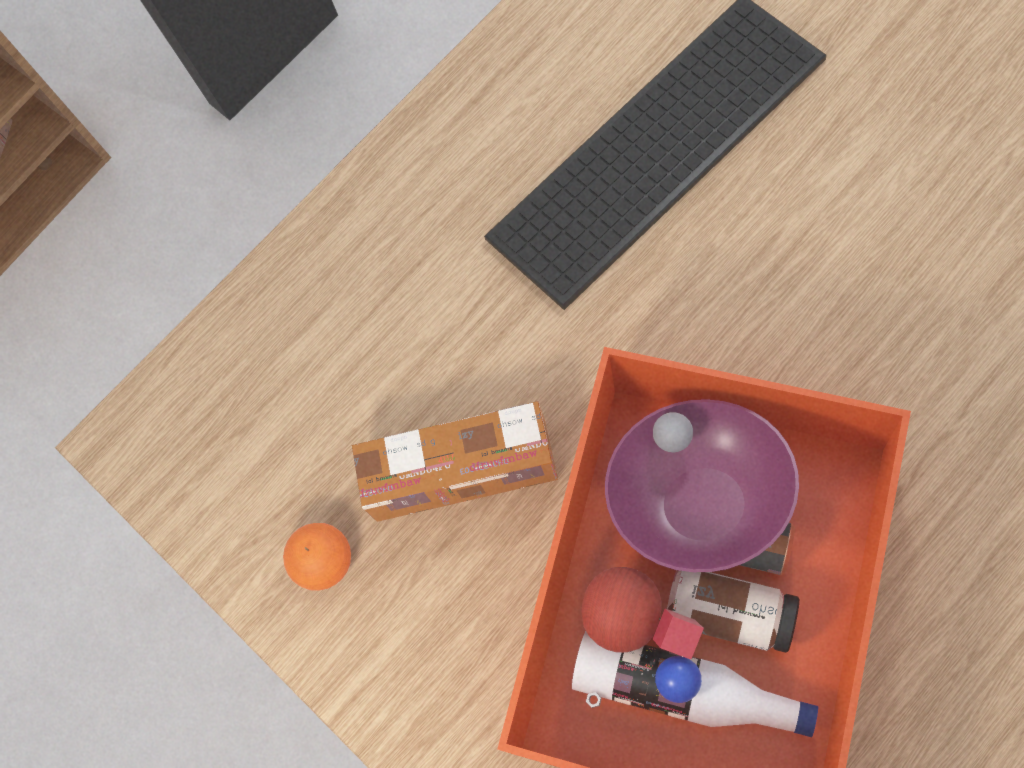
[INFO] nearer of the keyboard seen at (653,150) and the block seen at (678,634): block
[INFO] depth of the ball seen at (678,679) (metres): 1.11
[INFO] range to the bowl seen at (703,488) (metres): 1.21
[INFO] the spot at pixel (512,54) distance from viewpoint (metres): 1.48
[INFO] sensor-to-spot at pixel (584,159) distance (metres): 1.40
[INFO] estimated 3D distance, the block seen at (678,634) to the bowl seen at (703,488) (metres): 0.16
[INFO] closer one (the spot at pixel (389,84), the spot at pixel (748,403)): spot at pixel (748,403)
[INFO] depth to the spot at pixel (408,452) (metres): 1.25
